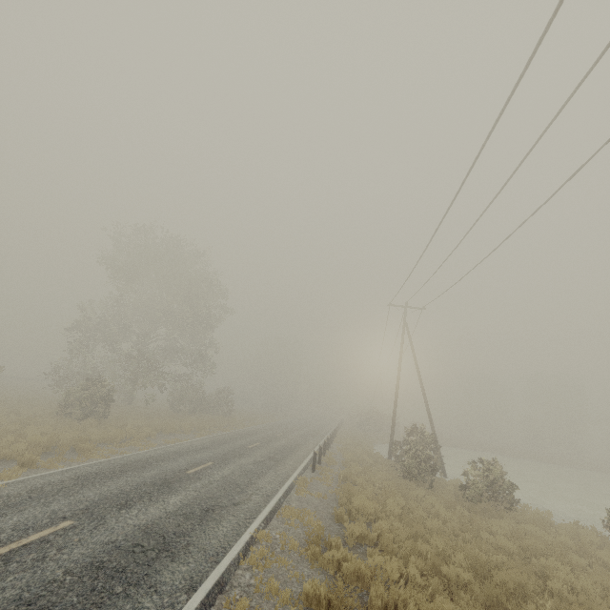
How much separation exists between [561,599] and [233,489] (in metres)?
9.33

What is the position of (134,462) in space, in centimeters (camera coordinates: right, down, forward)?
(-683, 634, 1225)

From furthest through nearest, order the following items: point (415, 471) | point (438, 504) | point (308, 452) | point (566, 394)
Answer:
point (566, 394) → point (308, 452) → point (415, 471) → point (438, 504)

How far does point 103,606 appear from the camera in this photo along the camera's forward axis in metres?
4.63

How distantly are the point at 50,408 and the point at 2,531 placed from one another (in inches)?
855

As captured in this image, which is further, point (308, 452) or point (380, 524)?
point (308, 452)

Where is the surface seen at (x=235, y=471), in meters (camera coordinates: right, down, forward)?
(-2.94, 7.08, 12.99)

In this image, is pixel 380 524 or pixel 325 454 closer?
pixel 380 524

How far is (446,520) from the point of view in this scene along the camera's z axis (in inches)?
425

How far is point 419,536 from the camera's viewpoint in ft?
30.7

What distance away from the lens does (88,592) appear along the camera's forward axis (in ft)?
15.9

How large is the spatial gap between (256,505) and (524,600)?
7.12 metres

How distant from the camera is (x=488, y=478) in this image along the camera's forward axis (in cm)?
1366

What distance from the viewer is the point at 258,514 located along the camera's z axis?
911 centimetres

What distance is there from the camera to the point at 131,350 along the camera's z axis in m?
28.7

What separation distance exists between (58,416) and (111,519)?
1717 cm

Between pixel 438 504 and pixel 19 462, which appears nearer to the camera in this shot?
pixel 19 462

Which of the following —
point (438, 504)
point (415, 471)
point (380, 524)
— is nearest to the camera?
point (380, 524)

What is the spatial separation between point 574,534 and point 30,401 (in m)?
34.2

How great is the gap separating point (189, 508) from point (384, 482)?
31.0 feet

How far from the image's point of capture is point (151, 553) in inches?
243

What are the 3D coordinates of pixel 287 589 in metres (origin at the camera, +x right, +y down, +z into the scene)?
(-0.33, 5.33, 5.71)
